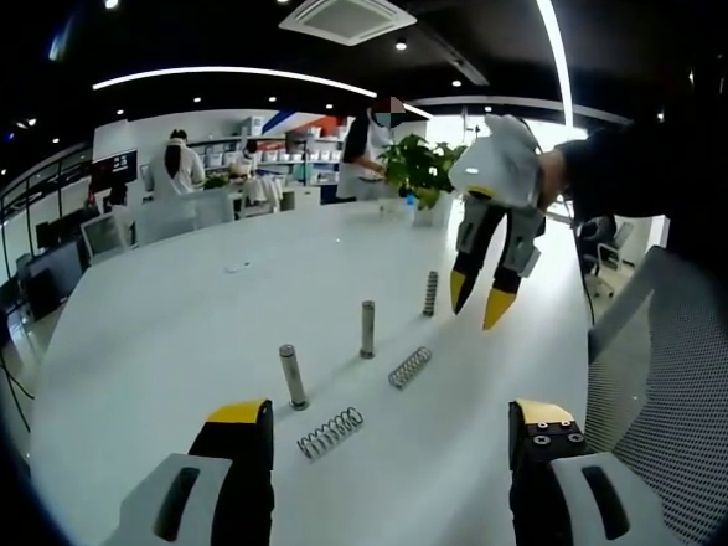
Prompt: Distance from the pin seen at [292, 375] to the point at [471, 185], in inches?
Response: Somewhere around 8.0 inches.

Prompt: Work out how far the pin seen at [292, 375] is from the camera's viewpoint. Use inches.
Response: Maybe 6.9 inches.

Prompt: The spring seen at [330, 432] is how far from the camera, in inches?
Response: Maybe 6.5 inches.

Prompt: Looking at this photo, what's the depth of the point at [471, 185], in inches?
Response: The point at [471, 185] sits about 7.6 inches away.

